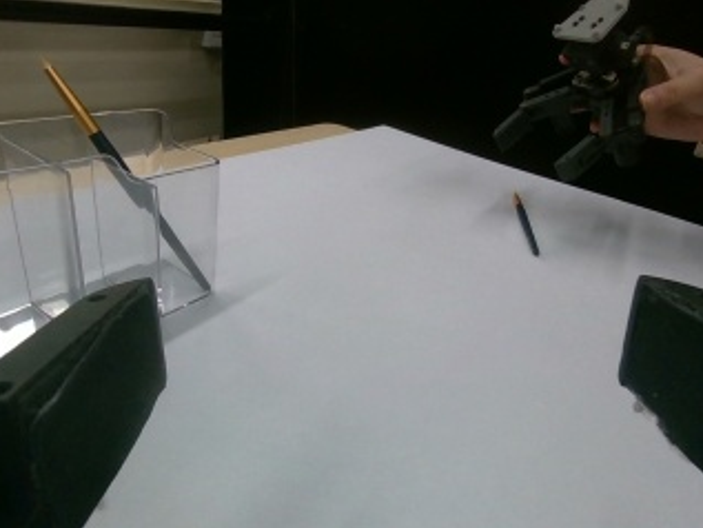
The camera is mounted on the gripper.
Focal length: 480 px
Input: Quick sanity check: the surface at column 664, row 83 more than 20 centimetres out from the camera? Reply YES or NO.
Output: YES
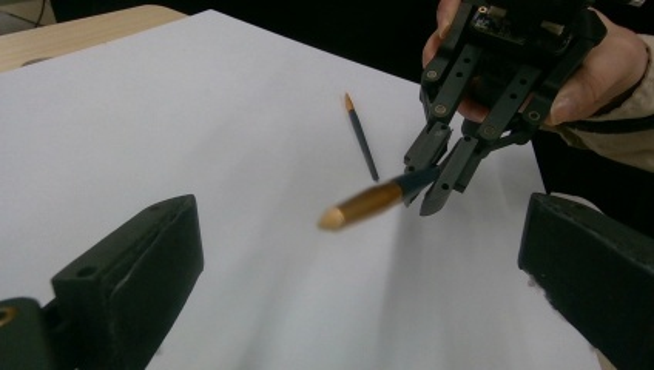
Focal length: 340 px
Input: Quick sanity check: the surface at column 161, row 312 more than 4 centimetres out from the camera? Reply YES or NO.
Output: YES
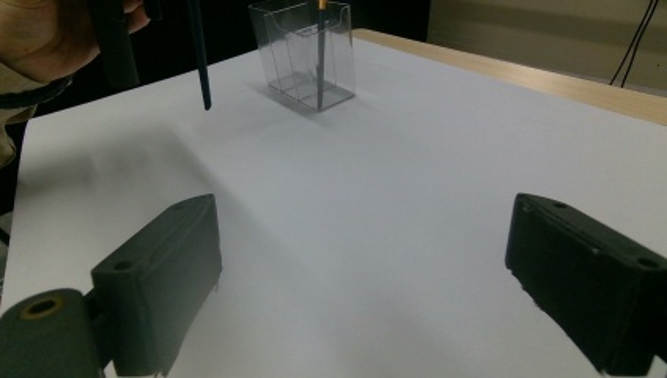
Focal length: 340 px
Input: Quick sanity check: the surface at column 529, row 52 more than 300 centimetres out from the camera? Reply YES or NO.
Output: NO
